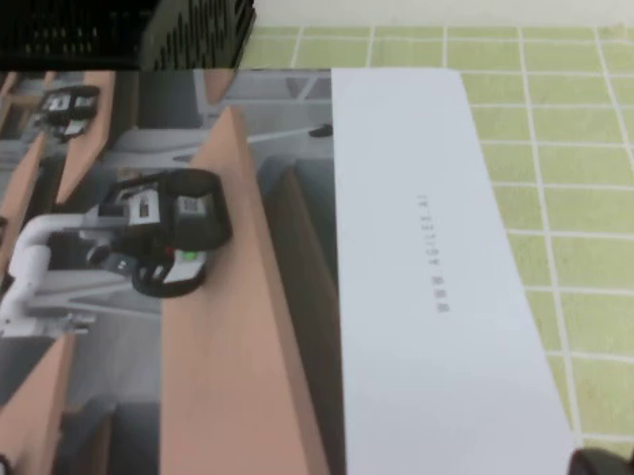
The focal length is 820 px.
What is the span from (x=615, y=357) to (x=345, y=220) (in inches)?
6.26

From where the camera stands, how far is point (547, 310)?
0.336 meters

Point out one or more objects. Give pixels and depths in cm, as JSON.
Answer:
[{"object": "flat robot-photo booklet", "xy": [412, 299], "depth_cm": 19.0}]

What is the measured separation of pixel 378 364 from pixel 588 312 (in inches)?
7.51

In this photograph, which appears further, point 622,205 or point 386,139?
point 622,205

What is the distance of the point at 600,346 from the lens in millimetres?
321

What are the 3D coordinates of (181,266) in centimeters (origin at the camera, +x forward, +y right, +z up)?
(19.7, -3.3, -0.7)

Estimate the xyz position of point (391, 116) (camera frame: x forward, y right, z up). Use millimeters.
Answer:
(249, 22, 36)

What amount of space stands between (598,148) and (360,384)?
11.54 inches

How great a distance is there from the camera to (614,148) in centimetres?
42.0

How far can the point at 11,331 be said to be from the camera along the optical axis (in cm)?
18.0

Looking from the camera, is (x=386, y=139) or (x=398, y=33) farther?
(x=398, y=33)

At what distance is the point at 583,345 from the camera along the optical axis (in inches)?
12.65

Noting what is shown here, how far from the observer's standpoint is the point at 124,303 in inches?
7.38

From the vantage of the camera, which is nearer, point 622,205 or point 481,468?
point 481,468

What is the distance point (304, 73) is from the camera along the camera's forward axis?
0.274 m

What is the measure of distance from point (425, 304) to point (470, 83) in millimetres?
307

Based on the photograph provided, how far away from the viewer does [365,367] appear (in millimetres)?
172
